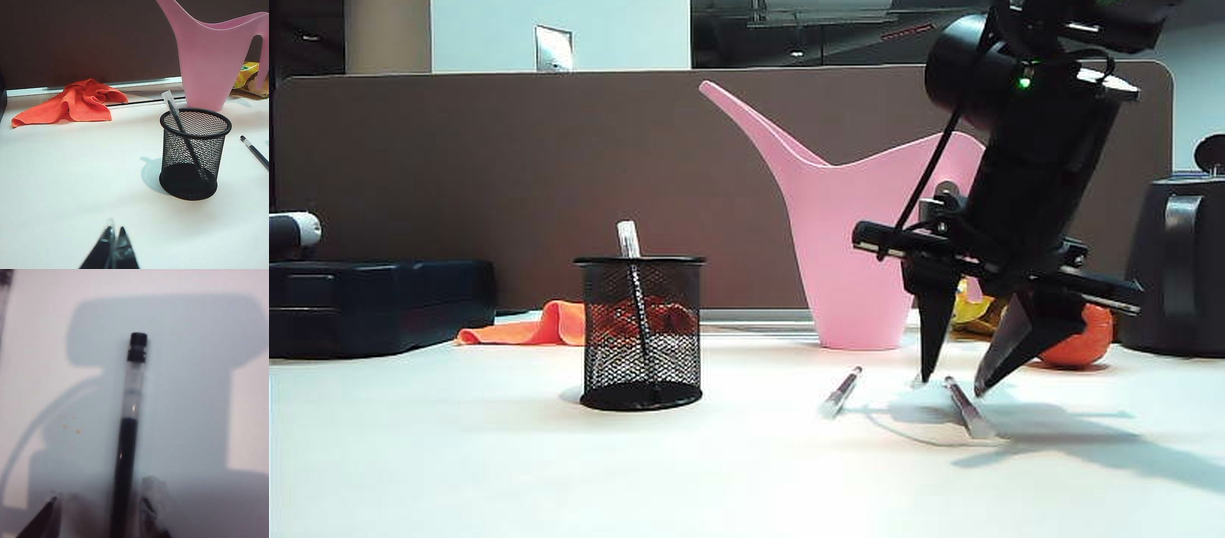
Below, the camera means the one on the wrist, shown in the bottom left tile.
(1) Along the approach direction, how far is the pen at <129, 437> past the fingertips in inches? Roughly is fine.
Solution: 1 in
(2) In the photo, does the pen at <129, 437> appear to the left of the hand?
Solution: nope
